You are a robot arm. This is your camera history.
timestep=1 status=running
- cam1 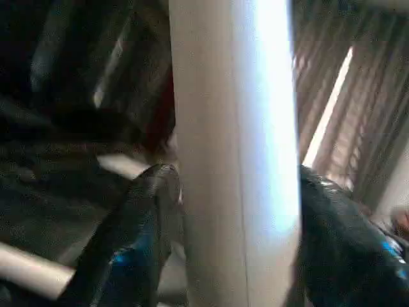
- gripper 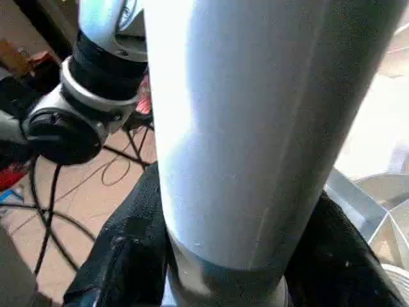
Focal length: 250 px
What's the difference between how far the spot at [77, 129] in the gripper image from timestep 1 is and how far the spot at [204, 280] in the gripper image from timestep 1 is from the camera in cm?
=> 17.2
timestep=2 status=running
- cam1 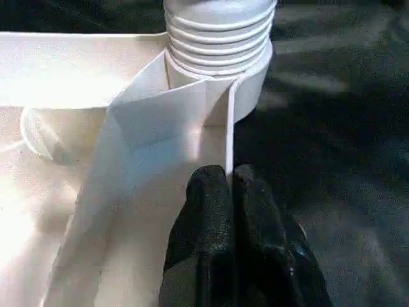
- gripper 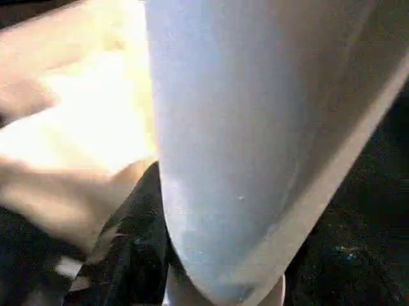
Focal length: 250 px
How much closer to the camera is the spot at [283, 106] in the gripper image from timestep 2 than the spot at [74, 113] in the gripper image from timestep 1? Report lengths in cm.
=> 20.0
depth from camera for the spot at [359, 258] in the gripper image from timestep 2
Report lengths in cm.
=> 6.0
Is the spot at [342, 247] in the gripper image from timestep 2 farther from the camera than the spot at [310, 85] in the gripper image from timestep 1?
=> Yes.
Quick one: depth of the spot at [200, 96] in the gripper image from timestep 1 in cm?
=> 4.4
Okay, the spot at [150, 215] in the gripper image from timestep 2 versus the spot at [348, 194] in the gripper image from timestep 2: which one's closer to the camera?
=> spot at [150, 215] in the gripper image from timestep 2
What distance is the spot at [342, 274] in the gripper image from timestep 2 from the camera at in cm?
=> 6.2
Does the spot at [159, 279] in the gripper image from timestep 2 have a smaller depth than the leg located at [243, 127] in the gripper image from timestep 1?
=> No.
